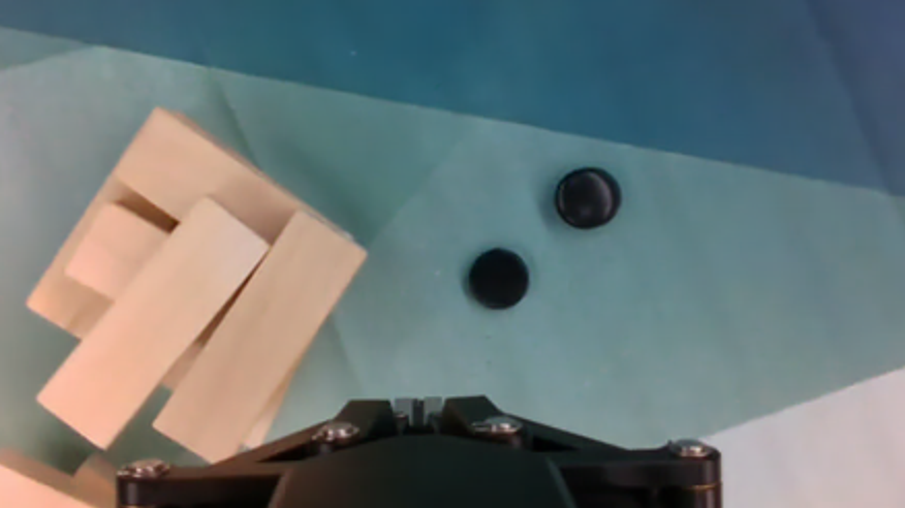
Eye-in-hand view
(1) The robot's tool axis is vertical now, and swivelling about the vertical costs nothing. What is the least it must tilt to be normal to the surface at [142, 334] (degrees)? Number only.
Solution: 2
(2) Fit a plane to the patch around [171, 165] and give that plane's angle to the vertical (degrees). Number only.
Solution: 80
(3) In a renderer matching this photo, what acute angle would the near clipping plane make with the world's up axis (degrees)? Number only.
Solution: 82
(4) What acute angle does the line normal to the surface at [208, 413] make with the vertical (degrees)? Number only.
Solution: 2
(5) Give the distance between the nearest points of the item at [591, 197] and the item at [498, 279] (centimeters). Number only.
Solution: 2.1
